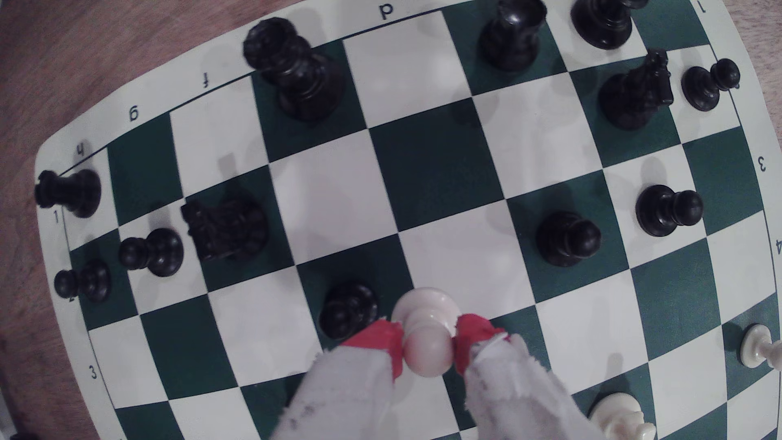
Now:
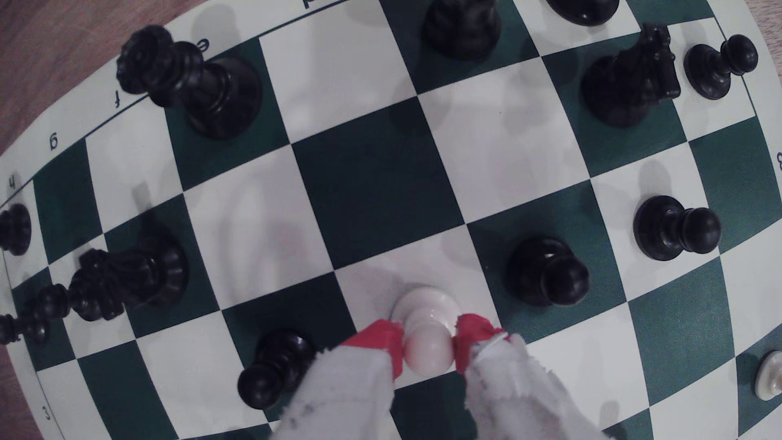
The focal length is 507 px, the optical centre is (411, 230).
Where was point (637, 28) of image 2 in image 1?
[644, 52]
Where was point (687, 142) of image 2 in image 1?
[681, 144]
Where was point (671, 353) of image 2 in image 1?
[666, 315]
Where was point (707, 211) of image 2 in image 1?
[692, 192]
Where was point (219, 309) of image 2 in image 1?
[294, 264]
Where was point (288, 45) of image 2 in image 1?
[369, 48]
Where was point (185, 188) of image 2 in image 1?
[270, 160]
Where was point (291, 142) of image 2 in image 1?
[368, 127]
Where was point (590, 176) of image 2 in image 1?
[603, 167]
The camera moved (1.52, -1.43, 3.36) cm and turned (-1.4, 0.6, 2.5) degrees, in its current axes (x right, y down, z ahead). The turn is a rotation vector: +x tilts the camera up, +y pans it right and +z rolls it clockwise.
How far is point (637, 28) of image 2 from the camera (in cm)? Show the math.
In image 1: (644, 52)
Lens distortion: too large to triangulate
Estimated depth ≈ 13.0 cm
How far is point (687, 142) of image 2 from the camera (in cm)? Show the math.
In image 1: (681, 144)
Lens distortion: too large to triangulate
Estimated depth ≈ 12.9 cm
